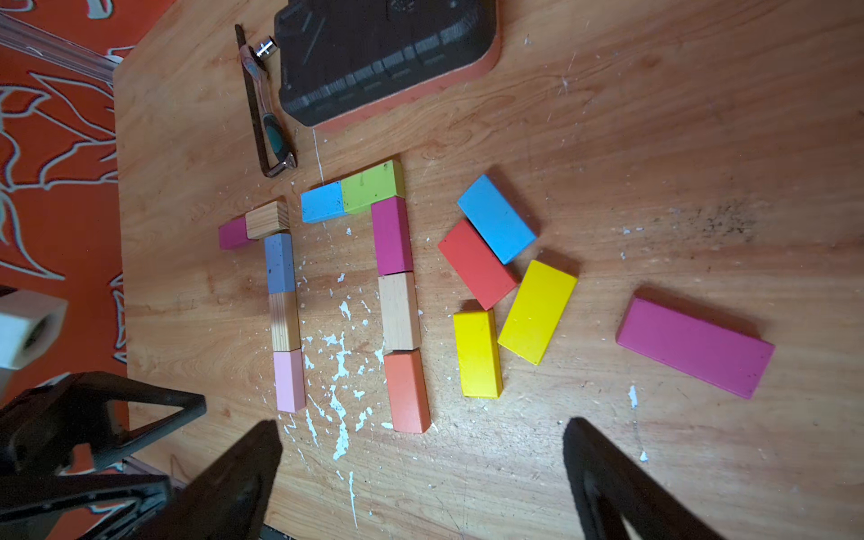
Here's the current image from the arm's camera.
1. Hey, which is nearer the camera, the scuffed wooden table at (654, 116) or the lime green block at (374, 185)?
Out of the scuffed wooden table and the lime green block at (374, 185), closest to the camera is the scuffed wooden table.
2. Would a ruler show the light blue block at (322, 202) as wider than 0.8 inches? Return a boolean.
true
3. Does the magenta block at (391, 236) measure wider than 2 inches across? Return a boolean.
false
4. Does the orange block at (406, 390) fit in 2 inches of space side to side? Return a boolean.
true
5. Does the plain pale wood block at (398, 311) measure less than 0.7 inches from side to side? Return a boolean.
false
